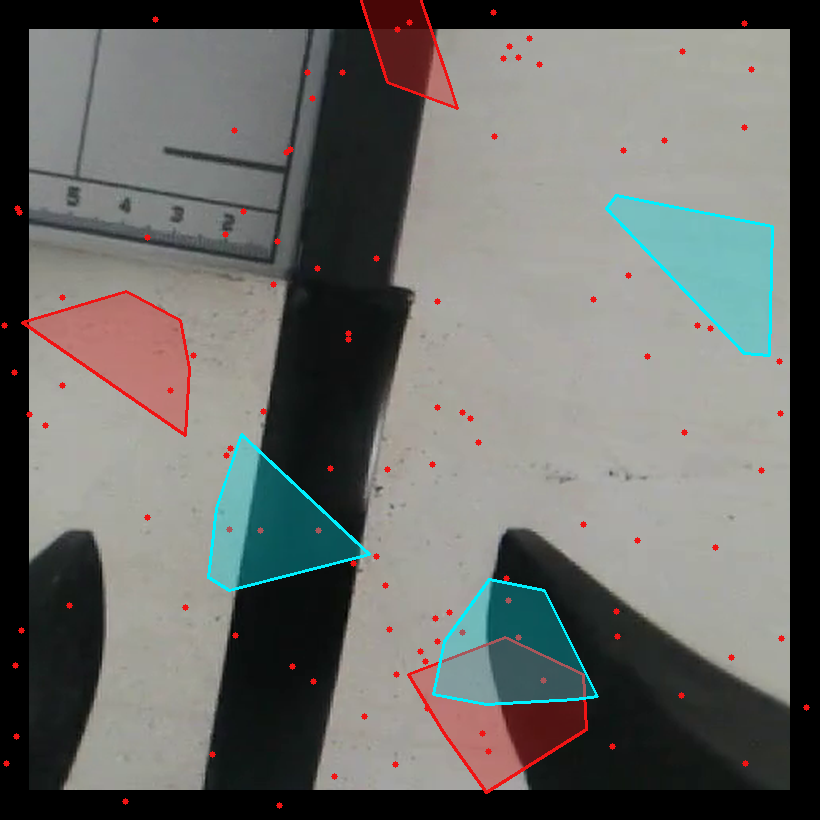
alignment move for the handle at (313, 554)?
right by 0.2 centimeters; up by 1.5 centimeters

